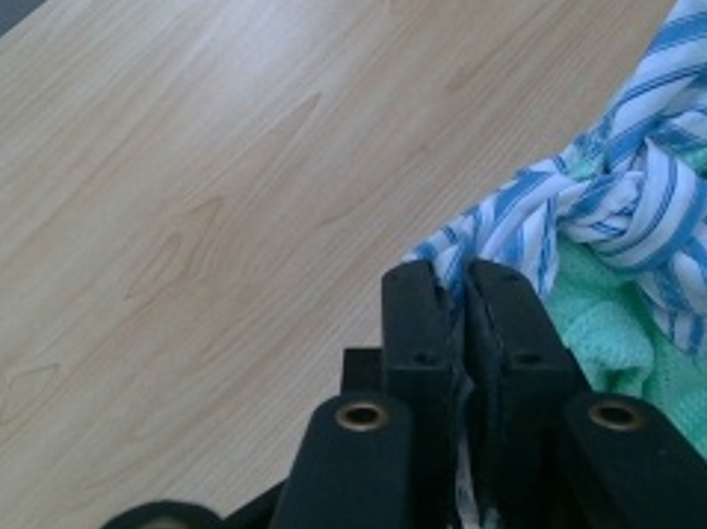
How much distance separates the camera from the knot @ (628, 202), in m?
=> The camera is 0.100 m from the knot @ (628, 202).
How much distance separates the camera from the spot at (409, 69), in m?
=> The camera is 0.315 m from the spot at (409, 69).
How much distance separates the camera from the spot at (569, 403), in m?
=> The camera is 0.070 m from the spot at (569, 403).
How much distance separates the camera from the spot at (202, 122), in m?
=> The camera is 0.319 m from the spot at (202, 122).
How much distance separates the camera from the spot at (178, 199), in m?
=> The camera is 0.300 m from the spot at (178, 199).
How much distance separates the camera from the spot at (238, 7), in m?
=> The camera is 0.354 m from the spot at (238, 7).
